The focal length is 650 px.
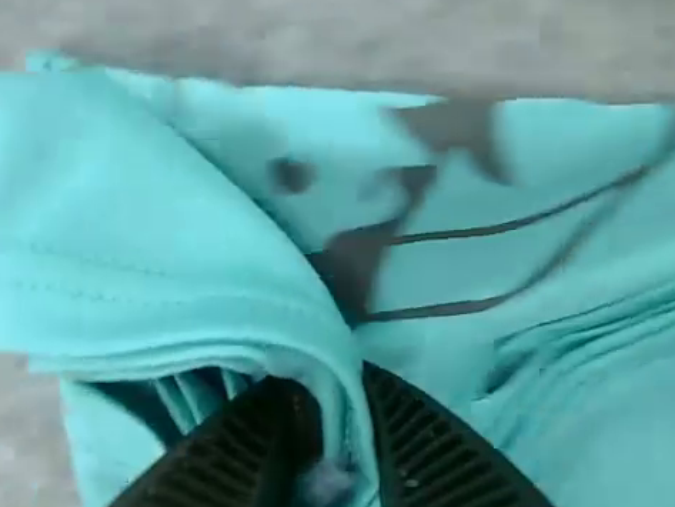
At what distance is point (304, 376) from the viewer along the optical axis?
12.7 centimetres

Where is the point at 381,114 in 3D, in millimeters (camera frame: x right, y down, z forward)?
(10, -30, 141)

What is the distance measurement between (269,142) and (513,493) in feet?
0.29

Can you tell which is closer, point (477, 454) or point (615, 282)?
point (477, 454)

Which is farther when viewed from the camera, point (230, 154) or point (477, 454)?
point (230, 154)

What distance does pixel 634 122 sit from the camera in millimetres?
136

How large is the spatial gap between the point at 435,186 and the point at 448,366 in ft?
0.14

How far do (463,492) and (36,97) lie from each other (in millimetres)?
111

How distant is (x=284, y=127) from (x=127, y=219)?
38 millimetres

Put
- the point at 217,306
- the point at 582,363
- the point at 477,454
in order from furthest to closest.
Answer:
the point at 582,363
the point at 217,306
the point at 477,454

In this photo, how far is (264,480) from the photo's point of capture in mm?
97

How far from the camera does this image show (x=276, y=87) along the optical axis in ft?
0.47

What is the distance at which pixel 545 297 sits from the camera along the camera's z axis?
0.489 ft

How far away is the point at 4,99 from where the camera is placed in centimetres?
13.6

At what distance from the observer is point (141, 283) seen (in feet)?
0.44

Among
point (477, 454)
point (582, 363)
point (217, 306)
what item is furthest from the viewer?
point (582, 363)

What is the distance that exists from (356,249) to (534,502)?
7.6 cm

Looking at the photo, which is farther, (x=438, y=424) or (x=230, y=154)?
(x=230, y=154)

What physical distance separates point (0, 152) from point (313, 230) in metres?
0.07

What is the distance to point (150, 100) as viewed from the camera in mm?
143

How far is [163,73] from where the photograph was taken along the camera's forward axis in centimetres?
14.7

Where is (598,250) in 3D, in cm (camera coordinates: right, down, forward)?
(5.9, -0.1, 14.5)

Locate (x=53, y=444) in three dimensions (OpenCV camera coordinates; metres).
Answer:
(-0.079, 0.053, 0.183)
